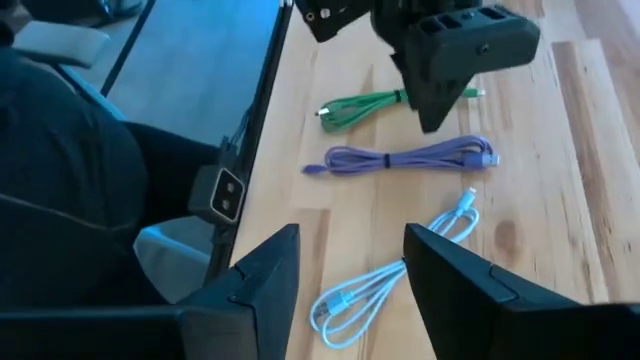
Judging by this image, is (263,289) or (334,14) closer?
(263,289)

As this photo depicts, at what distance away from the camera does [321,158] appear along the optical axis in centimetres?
35.1

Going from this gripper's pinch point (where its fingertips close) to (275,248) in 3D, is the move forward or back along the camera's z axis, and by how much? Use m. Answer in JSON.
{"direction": "back", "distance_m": 0.025}

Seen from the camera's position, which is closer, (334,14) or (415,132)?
(334,14)

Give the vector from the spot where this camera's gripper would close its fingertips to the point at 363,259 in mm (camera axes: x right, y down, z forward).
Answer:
(24, 53, 185)

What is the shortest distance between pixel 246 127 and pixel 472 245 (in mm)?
275

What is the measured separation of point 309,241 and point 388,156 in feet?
0.371

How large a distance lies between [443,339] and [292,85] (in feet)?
1.216

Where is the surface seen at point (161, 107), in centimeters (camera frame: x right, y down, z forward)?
(-86.5, -38.6, 170.2)

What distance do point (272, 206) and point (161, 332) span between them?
1.004 feet

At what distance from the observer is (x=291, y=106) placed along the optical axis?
0.393m

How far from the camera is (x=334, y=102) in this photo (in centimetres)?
36.7

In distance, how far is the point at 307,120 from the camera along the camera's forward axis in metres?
0.378

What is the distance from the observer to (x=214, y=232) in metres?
0.334

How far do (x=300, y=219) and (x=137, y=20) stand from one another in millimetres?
2449

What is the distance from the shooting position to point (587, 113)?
1.007 ft

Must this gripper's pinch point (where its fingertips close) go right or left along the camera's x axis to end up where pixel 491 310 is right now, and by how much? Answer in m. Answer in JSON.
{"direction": "right", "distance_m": 0.021}

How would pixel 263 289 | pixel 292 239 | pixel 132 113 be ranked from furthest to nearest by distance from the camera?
pixel 132 113
pixel 292 239
pixel 263 289

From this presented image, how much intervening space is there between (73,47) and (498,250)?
0.567m

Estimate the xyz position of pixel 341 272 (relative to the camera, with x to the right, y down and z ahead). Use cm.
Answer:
(1.4, 8.3, 29.4)

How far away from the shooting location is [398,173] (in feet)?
1.062

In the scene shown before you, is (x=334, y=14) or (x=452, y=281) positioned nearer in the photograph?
(x=452, y=281)

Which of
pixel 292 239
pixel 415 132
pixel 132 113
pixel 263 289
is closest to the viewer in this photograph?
pixel 263 289

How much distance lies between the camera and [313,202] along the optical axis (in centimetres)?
33.0

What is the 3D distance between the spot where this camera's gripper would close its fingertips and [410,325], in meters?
0.192

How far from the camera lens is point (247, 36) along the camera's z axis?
1.802m

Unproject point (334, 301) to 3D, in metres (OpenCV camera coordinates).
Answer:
(0.007, 0.101, 0.272)
